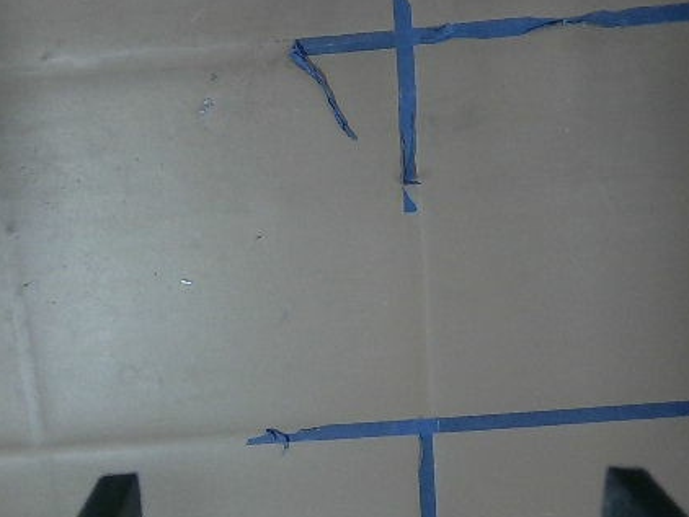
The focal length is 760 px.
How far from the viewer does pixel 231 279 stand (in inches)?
18.24

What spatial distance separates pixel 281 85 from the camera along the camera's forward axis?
0.43 m

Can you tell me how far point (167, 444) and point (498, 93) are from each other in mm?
300

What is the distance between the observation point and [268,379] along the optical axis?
0.48m

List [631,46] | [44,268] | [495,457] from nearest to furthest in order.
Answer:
[631,46], [44,268], [495,457]

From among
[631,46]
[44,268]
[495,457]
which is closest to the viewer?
[631,46]

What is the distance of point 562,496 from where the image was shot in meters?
0.50

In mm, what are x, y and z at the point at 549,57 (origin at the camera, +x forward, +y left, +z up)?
(433, -117, 115)

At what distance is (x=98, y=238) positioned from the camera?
0.46 m

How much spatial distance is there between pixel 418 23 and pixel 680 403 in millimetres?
285

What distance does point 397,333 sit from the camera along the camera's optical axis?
473 mm

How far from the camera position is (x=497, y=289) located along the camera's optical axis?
46.7 cm

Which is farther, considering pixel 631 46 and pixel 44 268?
pixel 44 268

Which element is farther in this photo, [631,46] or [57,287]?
[57,287]

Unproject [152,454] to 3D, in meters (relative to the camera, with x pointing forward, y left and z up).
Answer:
(0.492, 0.124, -0.126)

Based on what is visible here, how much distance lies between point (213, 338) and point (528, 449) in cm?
21.1

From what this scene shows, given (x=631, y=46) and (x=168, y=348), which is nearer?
(x=631, y=46)

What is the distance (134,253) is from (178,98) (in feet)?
0.32

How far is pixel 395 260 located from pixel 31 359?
0.777 ft

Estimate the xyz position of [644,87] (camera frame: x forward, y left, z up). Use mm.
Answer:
(438, -171, 98)

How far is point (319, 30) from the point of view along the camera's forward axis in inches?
16.79

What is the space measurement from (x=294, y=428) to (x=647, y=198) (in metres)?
0.26

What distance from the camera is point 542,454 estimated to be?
495 millimetres
